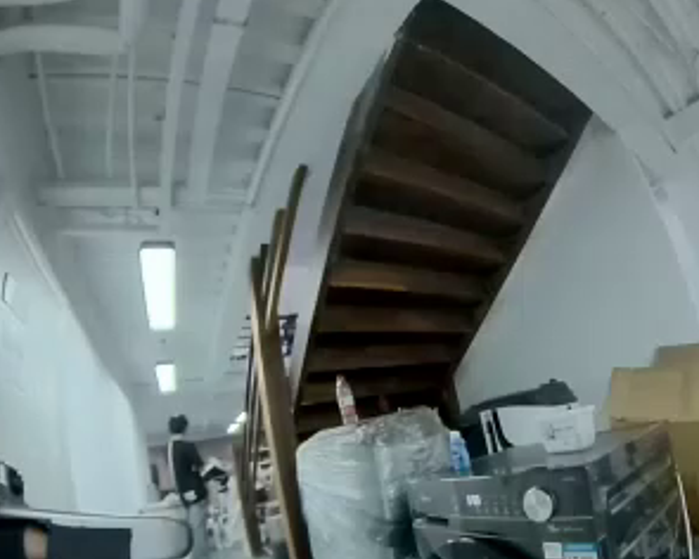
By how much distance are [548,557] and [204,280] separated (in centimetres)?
292.0

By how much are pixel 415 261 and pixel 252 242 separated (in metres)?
1.05

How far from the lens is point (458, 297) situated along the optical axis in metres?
2.14

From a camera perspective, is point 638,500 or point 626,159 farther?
point 626,159

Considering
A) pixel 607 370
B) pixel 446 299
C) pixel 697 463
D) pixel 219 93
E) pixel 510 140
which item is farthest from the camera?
pixel 446 299

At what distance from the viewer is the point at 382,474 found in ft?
3.90

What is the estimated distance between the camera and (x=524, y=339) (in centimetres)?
205.8

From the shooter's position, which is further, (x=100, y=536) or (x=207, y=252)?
(x=207, y=252)

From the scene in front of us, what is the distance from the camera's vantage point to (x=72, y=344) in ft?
7.58

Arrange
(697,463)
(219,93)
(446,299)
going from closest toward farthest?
(697,463) → (219,93) → (446,299)

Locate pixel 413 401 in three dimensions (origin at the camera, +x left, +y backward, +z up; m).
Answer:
(-0.472, -2.520, -0.896)

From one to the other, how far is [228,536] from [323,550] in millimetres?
2882

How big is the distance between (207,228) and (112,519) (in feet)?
7.98

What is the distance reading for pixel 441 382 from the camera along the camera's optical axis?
2.58 metres

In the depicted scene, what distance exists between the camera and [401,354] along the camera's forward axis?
2.29 meters

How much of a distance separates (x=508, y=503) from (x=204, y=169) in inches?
70.83

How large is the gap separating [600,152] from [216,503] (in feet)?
15.03

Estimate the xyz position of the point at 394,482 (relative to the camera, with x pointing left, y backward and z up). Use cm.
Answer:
(-15.8, -117.6, -74.8)

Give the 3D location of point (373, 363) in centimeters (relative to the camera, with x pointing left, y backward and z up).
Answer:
(-14.3, -216.8, -51.3)

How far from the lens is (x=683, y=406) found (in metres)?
0.81

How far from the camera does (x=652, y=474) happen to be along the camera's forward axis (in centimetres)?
54.6

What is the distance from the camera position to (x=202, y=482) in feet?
10.38
